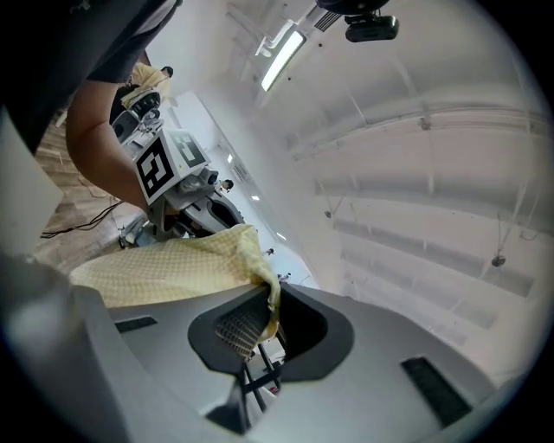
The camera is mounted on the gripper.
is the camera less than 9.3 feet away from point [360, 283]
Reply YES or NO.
NO

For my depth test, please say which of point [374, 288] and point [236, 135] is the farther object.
Point [374, 288]

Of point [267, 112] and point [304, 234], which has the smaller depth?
Point [267, 112]

